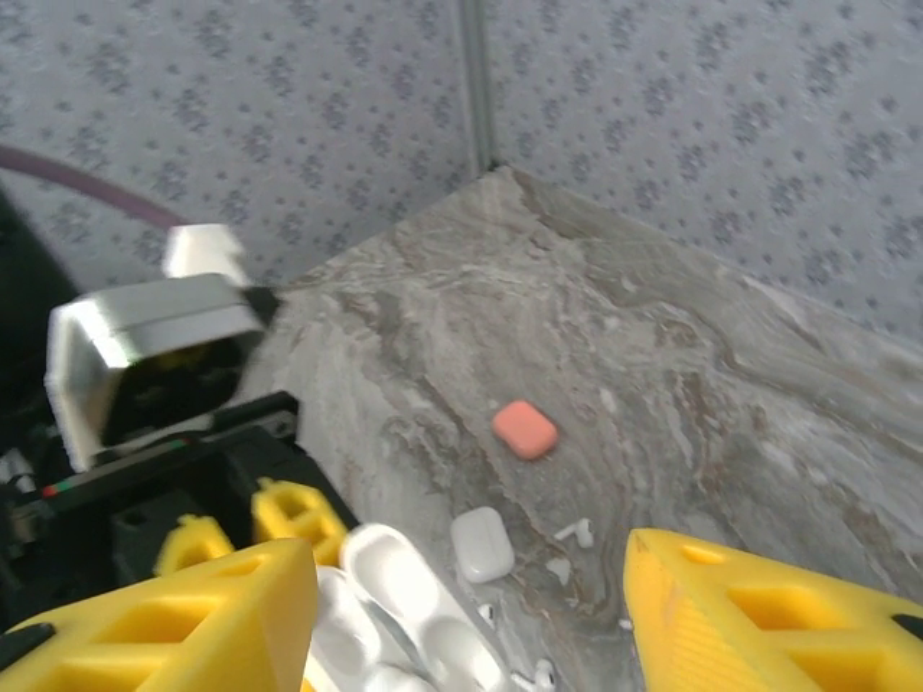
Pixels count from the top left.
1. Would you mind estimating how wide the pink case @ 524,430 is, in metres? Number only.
0.061
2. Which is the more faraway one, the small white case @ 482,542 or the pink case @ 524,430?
pink case
